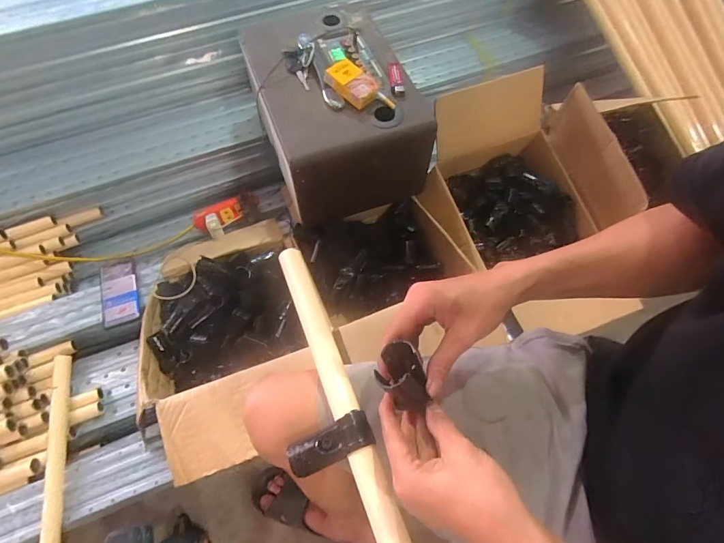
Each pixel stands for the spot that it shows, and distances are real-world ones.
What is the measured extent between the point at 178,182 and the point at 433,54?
78.1 centimetres

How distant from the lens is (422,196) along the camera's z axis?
87.9 centimetres

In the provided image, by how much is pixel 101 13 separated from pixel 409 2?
2.389 feet

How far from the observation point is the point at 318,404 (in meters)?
0.414

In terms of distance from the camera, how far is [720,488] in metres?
0.268

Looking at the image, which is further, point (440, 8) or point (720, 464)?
point (440, 8)

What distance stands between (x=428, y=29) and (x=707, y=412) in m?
1.159

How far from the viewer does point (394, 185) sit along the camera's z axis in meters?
0.818

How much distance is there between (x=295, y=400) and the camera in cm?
42.3

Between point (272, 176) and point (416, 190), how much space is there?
432 millimetres

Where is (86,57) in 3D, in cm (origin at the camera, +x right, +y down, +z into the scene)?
(-59.3, -46.1, 86.6)

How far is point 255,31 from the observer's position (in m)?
0.796

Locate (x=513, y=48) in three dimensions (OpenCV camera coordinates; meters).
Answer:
(0.454, -0.666, 1.201)

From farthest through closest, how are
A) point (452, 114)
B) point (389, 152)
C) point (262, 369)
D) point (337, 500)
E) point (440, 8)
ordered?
point (440, 8) > point (452, 114) > point (389, 152) > point (262, 369) > point (337, 500)

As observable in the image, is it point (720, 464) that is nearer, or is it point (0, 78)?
point (720, 464)

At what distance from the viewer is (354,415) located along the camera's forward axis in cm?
38.4

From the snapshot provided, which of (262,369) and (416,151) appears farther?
(416,151)

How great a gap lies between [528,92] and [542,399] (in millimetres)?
703

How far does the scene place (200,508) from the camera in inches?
31.66

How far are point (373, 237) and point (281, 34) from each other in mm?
445

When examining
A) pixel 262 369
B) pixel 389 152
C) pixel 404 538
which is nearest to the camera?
pixel 404 538

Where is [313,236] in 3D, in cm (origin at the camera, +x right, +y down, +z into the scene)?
(-10.2, -7.4, 84.9)

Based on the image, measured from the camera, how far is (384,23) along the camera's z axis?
107.9 cm
